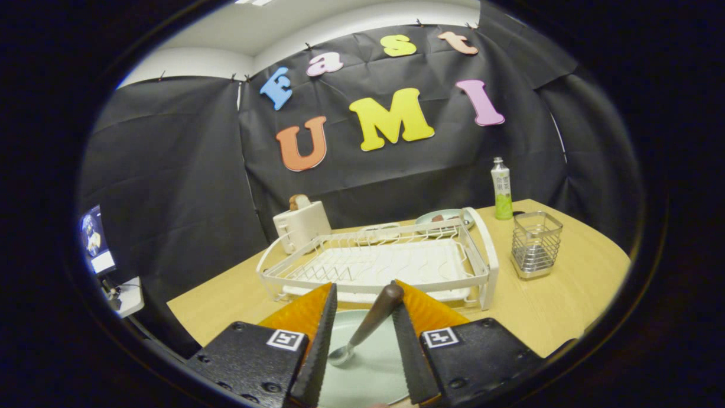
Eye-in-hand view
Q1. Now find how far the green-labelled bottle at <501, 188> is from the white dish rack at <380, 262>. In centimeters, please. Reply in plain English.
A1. Straight-line distance, the white dish rack at <380, 262> to the green-labelled bottle at <501, 188>: 44.6 cm.

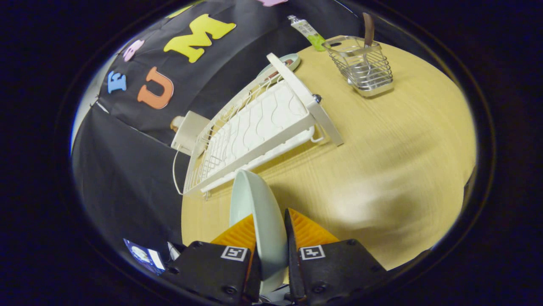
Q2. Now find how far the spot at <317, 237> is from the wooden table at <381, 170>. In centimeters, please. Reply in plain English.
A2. Straight-line distance, the wooden table at <381, 170> to the spot at <317, 237>: 13.4 cm.

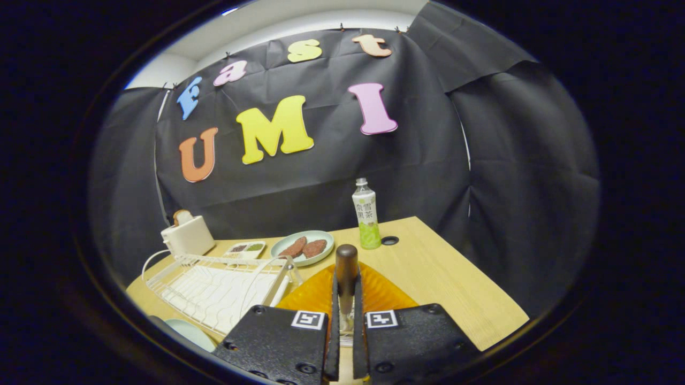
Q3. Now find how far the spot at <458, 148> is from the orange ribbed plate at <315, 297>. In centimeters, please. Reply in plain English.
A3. Straight-line distance, the orange ribbed plate at <315, 297> to the spot at <458, 148>: 87.0 cm.

